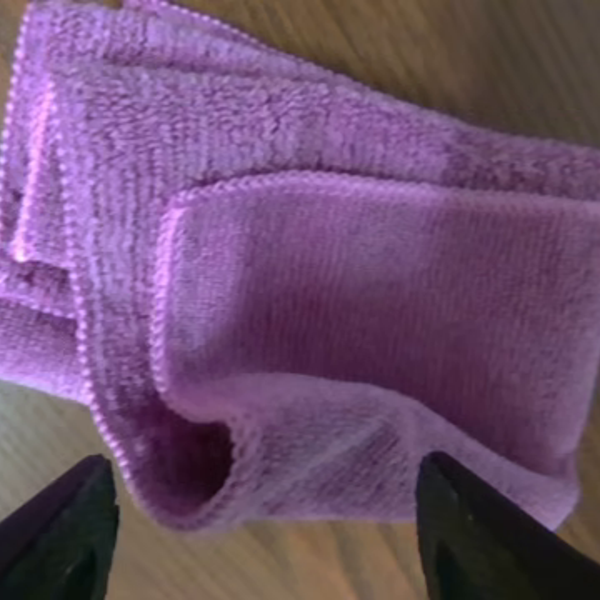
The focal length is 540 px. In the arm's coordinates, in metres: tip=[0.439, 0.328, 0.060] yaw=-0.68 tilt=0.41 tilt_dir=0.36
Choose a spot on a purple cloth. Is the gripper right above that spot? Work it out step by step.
Purple cloth: at (299, 269)
Spot straight below the gripper: (209, 398)
Gap right in the picture: about 0.019 m
Gap up in the picture: about 0.039 m
Picture right, in the arm's axes = (cos(yaw), sin(yaw)) = (cos(-0.68), sin(-0.68)) = (0.778, -0.629)
Picture up, in the arm's axes = (-sin(yaw), cos(yaw)) = (0.629, 0.778)
Move = gap right * picture right + gap up * picture up = 0.019 * (0.778, -0.629) + 0.039 * (0.629, 0.778) = (0.039, 0.018) m
Goal = tip + move = (0.439, 0.328) + (0.039, 0.018) = (0.478, 0.346) m
Length of the move = sqrt(0.039^2 + 0.018^2) = 0.043 m
Lined up (within 0.02 m)? 0.043 >= 0.02, so no
